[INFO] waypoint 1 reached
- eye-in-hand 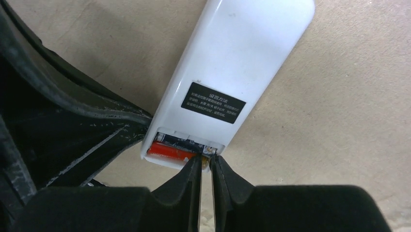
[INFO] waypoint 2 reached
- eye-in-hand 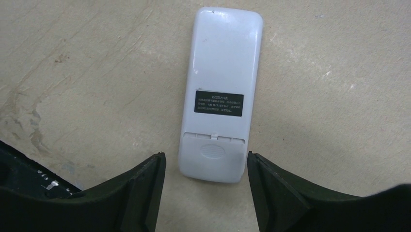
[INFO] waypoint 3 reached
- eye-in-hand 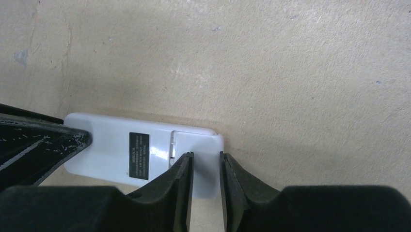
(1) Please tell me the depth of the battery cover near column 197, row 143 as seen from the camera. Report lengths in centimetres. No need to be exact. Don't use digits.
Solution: fifteen centimetres
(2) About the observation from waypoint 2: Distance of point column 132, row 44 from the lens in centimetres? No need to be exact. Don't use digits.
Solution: eighteen centimetres
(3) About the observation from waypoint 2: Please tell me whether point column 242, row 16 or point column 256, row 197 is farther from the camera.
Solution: point column 242, row 16
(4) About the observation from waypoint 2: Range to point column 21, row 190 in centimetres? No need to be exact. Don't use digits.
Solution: nineteen centimetres
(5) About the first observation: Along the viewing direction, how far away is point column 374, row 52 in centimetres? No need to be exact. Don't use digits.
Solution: thirteen centimetres
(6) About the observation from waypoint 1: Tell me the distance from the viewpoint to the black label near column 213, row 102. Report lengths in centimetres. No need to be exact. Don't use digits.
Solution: thirteen centimetres
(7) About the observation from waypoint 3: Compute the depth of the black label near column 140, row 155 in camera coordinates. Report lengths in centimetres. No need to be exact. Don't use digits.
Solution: sixteen centimetres
